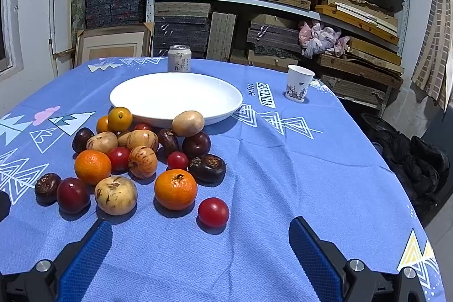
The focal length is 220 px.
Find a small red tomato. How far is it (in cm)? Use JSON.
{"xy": [212, 209], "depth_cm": 21.3}
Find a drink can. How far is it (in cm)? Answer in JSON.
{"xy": [179, 53], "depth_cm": 53.6}
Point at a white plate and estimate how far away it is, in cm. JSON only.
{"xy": [155, 98], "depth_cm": 44.8}
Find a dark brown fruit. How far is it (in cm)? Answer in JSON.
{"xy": [46, 187], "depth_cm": 21.5}
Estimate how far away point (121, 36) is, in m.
1.330
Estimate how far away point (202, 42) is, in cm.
140.1
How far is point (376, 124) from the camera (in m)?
1.187
